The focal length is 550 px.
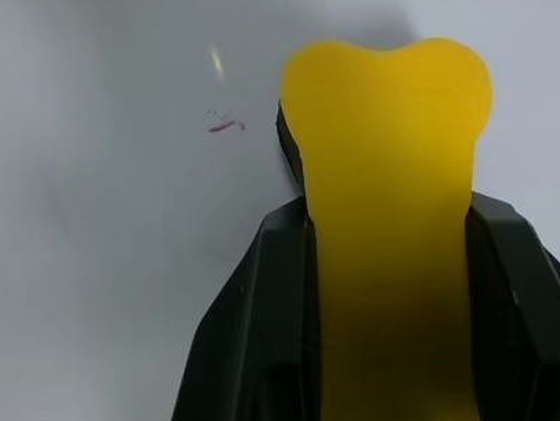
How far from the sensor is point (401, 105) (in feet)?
0.267

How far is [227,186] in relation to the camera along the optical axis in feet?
0.371

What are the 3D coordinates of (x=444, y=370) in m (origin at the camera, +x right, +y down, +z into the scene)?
(0.025, 0.024, 0.082)

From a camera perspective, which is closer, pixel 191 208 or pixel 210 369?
pixel 210 369

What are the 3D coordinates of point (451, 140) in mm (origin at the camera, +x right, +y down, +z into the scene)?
(26, -11, 81)

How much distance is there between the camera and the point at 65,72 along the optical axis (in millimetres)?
108

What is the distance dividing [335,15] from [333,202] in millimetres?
45

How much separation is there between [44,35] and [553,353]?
0.102 m

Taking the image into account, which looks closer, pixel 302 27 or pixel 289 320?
pixel 289 320

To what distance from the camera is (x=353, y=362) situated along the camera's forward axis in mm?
82

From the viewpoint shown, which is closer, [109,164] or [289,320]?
[289,320]

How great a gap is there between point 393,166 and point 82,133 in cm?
6.4

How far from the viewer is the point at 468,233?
3.20 inches

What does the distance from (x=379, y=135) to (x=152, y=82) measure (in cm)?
5.0

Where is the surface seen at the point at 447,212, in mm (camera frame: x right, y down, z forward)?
(25, 0, 81)

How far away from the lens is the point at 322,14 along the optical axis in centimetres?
10.6

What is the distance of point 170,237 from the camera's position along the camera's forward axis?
0.115 metres

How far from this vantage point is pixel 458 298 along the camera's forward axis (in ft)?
0.266

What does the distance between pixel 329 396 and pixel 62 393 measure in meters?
0.066

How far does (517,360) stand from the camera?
0.064 m
